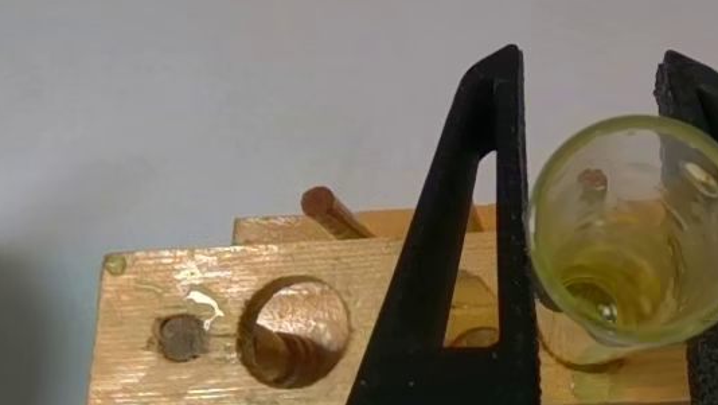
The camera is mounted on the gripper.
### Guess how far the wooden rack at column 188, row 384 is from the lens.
18.6 centimeters

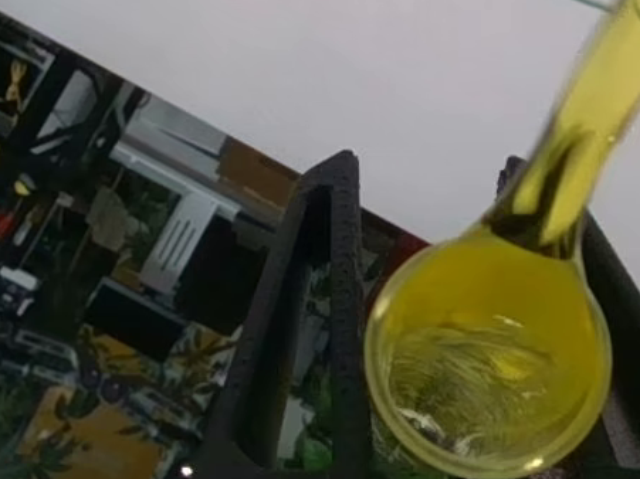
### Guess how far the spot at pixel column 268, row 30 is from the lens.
29.8 centimeters

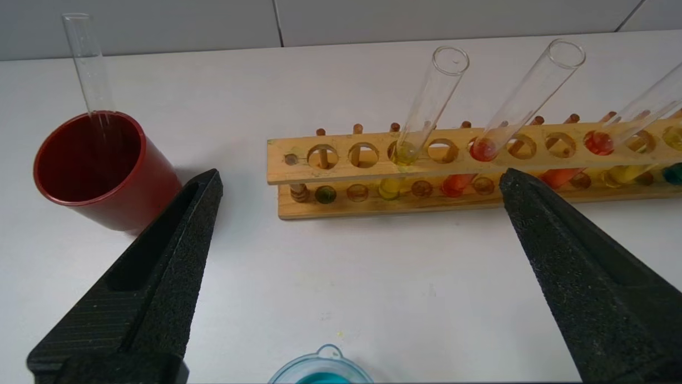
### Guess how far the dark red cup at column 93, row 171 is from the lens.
31.0 centimeters

